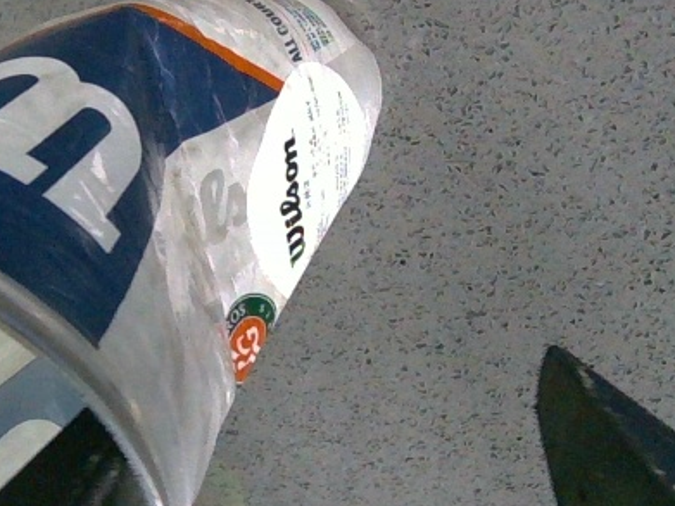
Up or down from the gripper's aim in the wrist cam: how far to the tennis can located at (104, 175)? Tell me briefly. 3.2 cm up in the wrist view.
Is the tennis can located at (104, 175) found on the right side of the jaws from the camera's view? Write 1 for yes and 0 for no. 0
